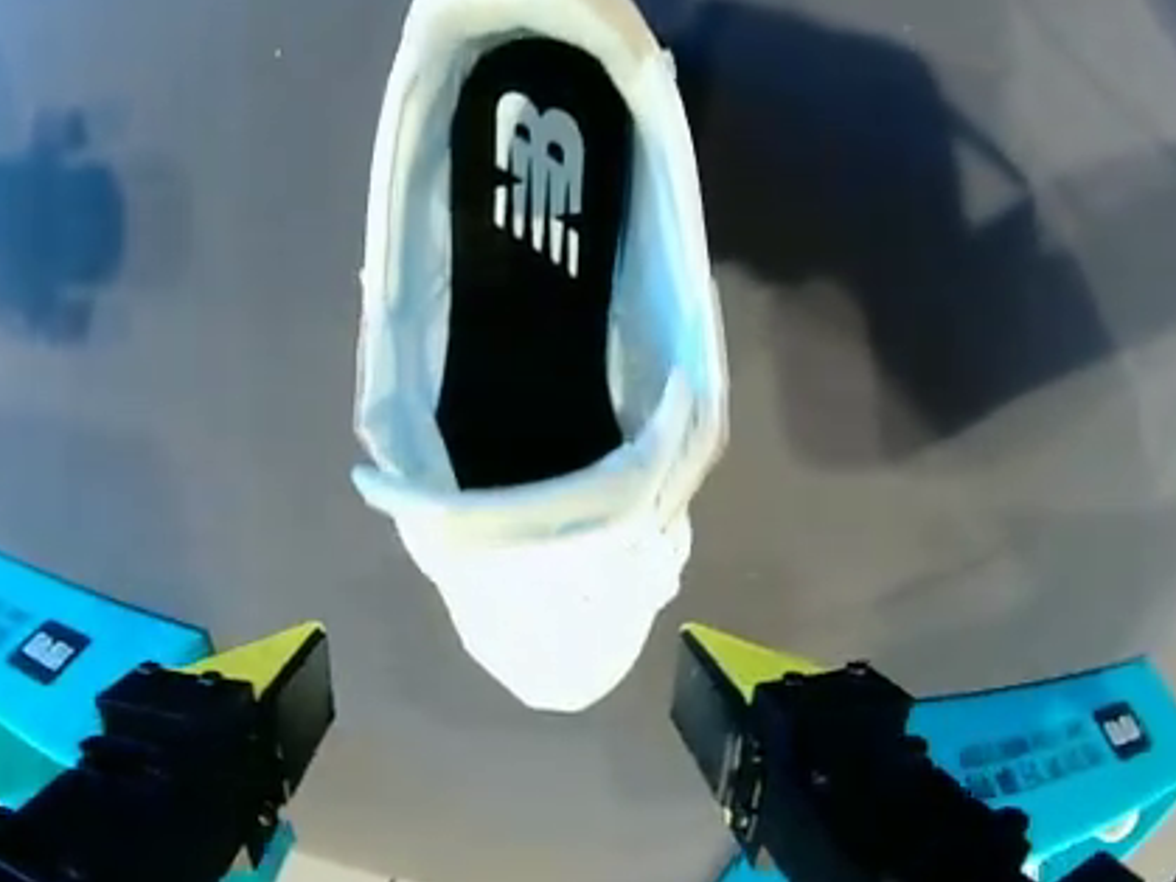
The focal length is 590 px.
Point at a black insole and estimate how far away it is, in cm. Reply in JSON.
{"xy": [540, 133], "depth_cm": 17.6}
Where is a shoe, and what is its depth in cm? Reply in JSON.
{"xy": [540, 363], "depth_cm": 21.0}
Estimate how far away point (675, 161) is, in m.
0.13
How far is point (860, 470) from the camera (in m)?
0.24
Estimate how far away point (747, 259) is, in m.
0.22
